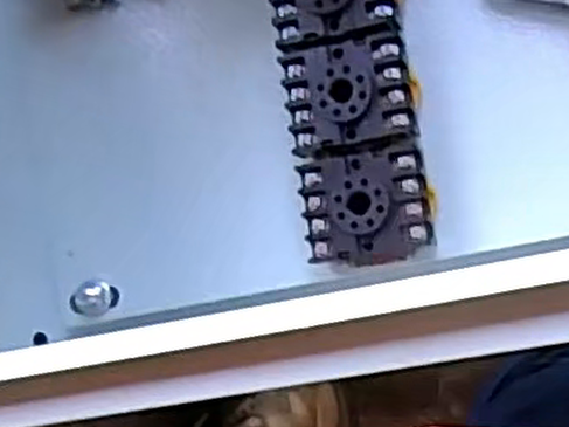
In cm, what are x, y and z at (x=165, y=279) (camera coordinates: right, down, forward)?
(-5.3, 3.0, 41.7)

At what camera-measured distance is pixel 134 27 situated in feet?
1.397

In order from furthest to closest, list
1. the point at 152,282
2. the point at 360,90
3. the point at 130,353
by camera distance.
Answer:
the point at 152,282, the point at 360,90, the point at 130,353

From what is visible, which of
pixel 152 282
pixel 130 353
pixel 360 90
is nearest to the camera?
pixel 130 353

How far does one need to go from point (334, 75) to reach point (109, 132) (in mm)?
116

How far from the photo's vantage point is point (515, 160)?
0.373m

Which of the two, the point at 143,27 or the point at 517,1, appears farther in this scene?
the point at 143,27

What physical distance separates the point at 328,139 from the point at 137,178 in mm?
100

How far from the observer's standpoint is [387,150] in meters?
0.367

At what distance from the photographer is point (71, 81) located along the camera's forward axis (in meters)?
0.430

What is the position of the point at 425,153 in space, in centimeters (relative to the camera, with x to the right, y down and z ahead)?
(5.9, -2.5, 38.1)

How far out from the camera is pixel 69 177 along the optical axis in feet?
1.409

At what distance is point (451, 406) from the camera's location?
0.667 metres

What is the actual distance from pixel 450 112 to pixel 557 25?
5.5 cm

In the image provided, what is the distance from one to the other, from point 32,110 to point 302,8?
137mm

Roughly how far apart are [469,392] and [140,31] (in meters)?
0.373

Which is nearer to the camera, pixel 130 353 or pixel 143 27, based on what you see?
pixel 130 353

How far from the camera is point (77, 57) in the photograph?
16.90 inches

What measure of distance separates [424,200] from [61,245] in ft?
0.553

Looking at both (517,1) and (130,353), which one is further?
(517,1)

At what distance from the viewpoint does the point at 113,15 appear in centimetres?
42.7

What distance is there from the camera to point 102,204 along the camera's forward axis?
427mm

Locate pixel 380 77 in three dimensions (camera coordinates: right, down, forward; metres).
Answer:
(0.039, -0.054, 0.369)
